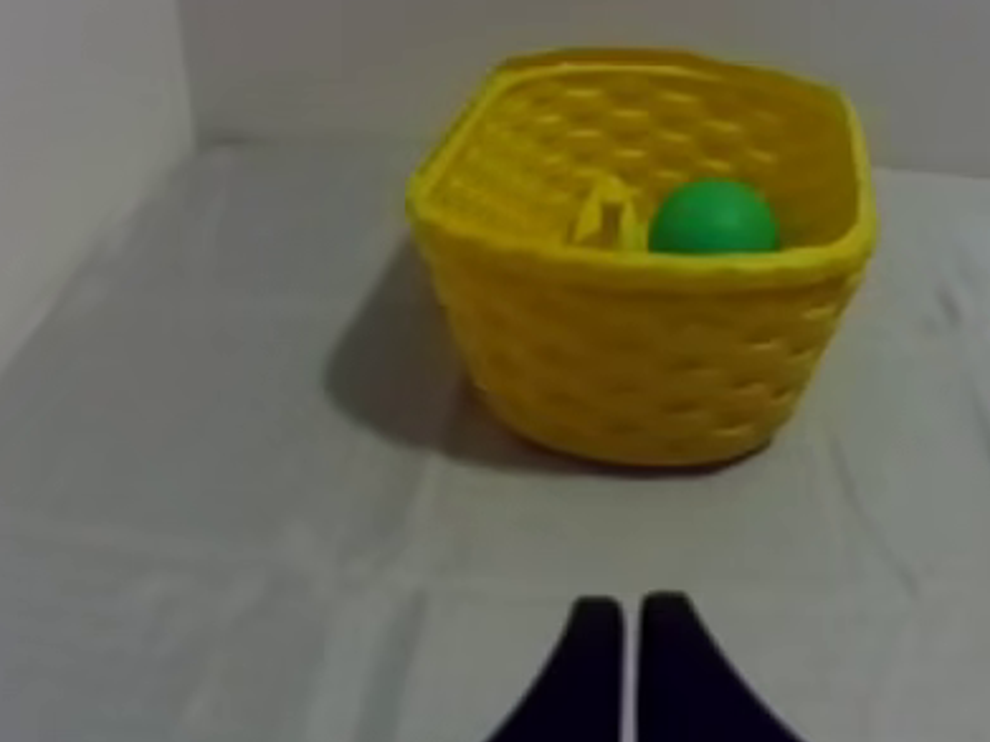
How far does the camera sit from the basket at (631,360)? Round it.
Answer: Approximately 38 cm.
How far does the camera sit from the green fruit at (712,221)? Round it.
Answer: Approximately 48 cm.
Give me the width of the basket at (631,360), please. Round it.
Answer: I'd say 17 cm.
